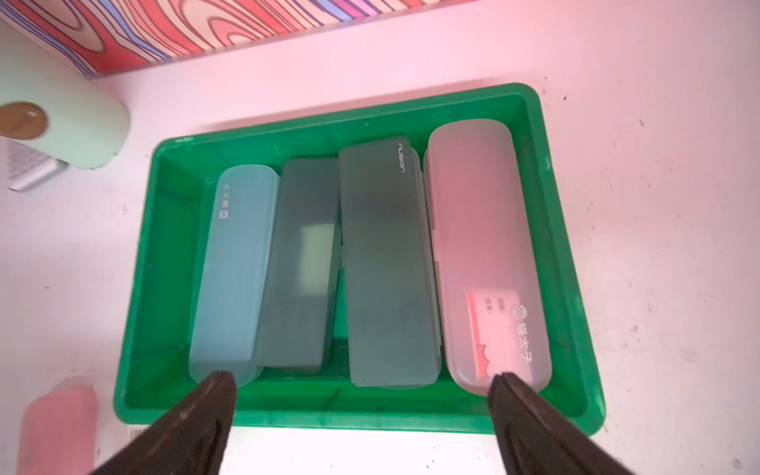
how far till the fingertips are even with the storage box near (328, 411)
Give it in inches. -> Close to 2.4 inches.
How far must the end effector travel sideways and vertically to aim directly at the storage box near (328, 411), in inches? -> You'd go 1.3 inches left and 4.3 inches down.
